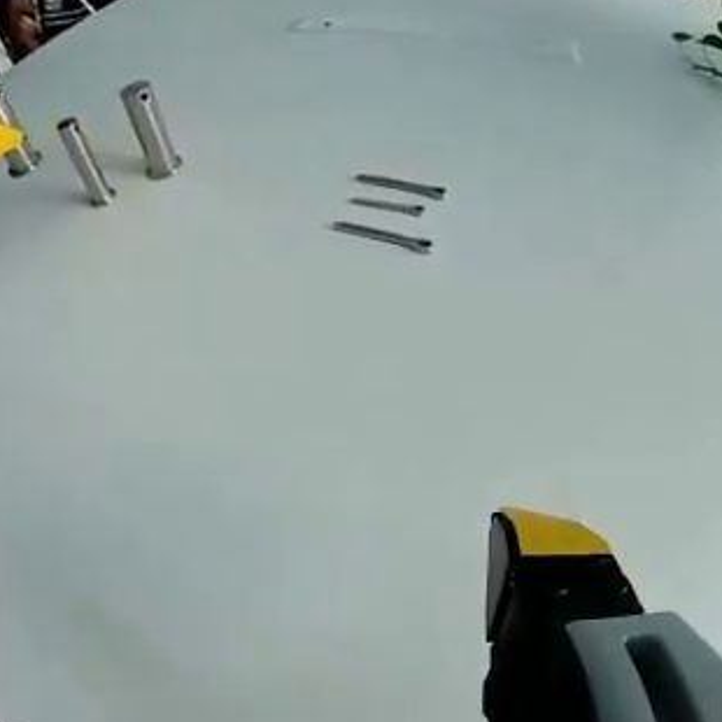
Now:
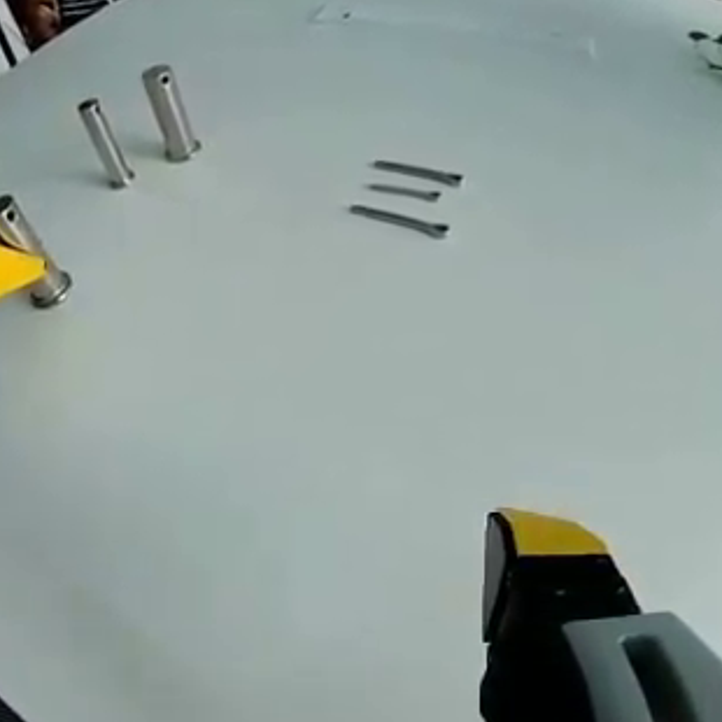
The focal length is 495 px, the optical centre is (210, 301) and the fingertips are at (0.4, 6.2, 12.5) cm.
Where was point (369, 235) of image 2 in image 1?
[353, 250]
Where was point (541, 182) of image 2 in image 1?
[527, 190]
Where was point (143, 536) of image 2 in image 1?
[132, 550]
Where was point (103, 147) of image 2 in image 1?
[83, 166]
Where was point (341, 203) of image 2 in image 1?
[324, 219]
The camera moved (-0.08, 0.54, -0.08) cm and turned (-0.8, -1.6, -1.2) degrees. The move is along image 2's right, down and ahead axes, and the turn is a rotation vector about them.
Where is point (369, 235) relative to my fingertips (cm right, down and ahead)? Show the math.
In image 1: (353, 250)
Lens distortion: too large to triangulate
Depth by eye ≈ 23.7 cm
Right of the camera ≈ 7.9 cm
Down from the camera ≈ -3.3 cm
From the fingertips = (right, down, depth) - fingertips = (7.9, -3.3, 23.7) - (0.4, 6.2, 12.5) = (7.5, -9.5, 11.2) cm
Would closing now pinch that exact spot? no
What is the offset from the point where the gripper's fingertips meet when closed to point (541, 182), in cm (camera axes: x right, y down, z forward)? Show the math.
In image 1: (527, 190)
Lens distortion: too large to triangulate
Depth by eye ≈ 22.9 cm
Right of the camera ≈ 18.7 cm
Down from the camera ≈ -6.7 cm
From the fingertips = (right, down, depth) - fingertips = (18.7, -6.7, 22.9) - (0.4, 6.2, 12.5) = (18.3, -12.9, 10.4) cm
Would closing now pinch that exact spot? no
